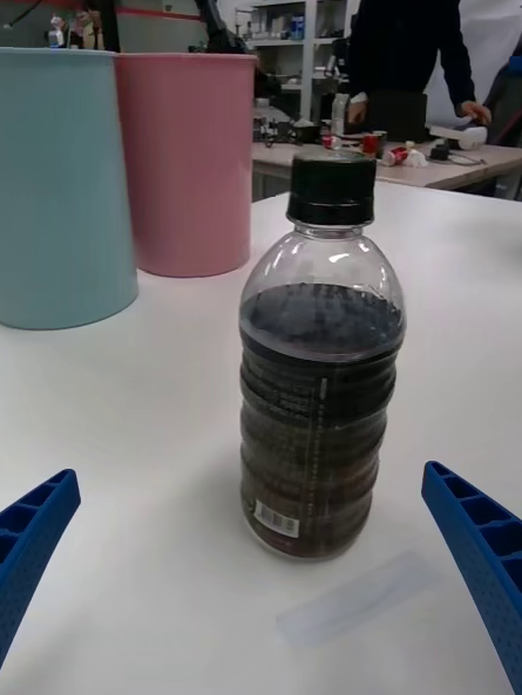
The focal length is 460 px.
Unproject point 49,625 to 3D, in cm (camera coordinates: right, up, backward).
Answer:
(-9.3, -12.2, -19.9)

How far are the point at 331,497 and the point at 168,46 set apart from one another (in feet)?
25.60

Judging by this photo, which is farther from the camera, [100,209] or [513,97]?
[513,97]

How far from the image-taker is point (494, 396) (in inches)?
13.60

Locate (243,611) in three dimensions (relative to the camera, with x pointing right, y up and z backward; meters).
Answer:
(-0.008, -0.119, -0.206)

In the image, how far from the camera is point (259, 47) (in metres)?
6.57

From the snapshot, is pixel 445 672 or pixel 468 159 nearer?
pixel 445 672

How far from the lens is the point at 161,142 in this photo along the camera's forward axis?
1.494 feet

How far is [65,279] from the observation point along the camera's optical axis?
40.8cm

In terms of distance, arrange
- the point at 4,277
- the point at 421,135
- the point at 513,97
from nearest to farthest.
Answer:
the point at 4,277 → the point at 421,135 → the point at 513,97

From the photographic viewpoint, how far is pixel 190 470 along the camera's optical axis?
278mm

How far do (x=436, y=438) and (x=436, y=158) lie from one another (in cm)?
184.3

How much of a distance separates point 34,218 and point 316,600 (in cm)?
34.7

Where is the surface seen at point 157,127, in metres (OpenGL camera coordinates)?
(-0.101, 0.216, -0.448)

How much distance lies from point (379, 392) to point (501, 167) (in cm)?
193.4

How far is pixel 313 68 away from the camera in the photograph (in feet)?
21.12

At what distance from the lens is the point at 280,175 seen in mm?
1821

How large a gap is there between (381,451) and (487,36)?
617.0 centimetres

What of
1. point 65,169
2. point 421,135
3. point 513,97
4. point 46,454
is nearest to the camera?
point 46,454

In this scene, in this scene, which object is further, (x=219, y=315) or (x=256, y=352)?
(x=219, y=315)

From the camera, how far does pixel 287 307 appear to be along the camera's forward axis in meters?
0.17

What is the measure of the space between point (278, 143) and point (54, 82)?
2102 mm

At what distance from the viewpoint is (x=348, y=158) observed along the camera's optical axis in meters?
0.15
